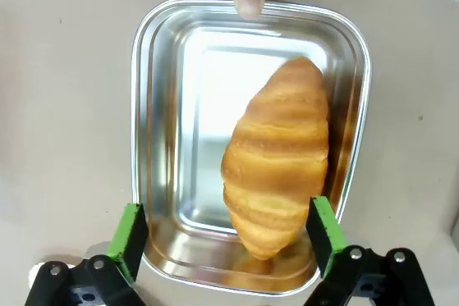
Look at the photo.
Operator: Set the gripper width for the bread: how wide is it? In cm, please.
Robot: The true width of the bread is 6.5 centimetres.
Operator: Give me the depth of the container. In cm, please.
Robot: In this image, the depth of the container is roughly 17.2 centimetres.
